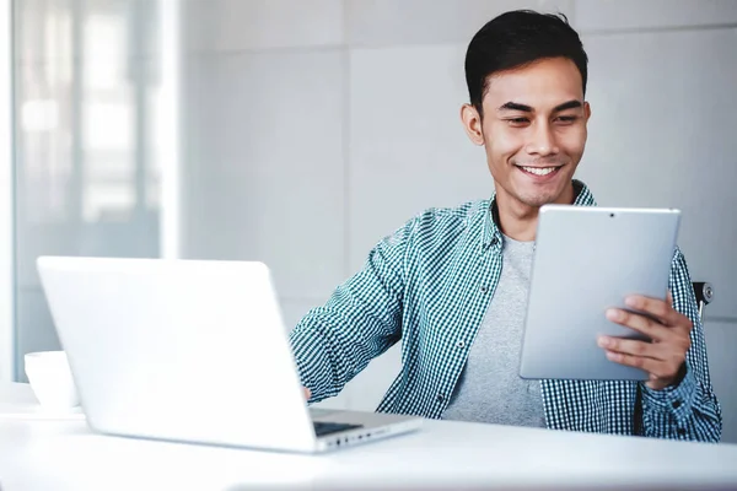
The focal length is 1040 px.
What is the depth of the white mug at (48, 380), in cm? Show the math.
Opposite edges: (42, 351), (58, 410)
Actual size ≈ 10.5 cm
Size in pixels = √((58 − 42)² + (410 − 351)²) = 61 px
Distance = focal length × actual size / size in pixels = 1040 × 10.5 / 61 = 179.0 cm
